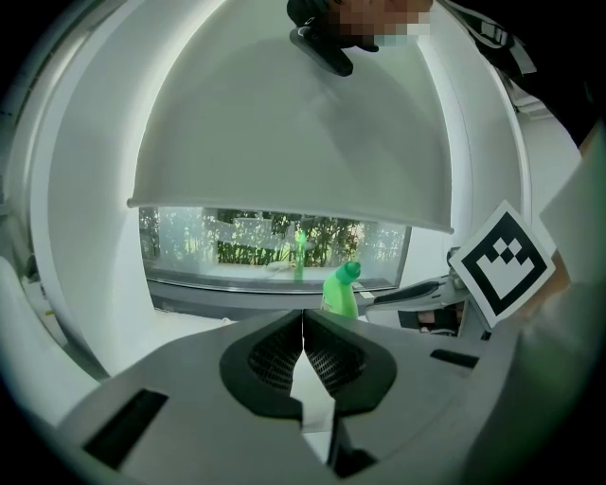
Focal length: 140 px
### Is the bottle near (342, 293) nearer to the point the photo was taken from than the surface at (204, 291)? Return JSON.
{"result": true}

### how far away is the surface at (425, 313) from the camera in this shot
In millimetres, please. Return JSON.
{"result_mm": 100}

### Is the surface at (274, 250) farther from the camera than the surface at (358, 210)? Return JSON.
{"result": true}

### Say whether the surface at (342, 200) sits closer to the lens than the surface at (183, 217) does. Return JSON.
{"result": true}

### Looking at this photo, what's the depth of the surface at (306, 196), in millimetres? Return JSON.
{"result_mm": 235}

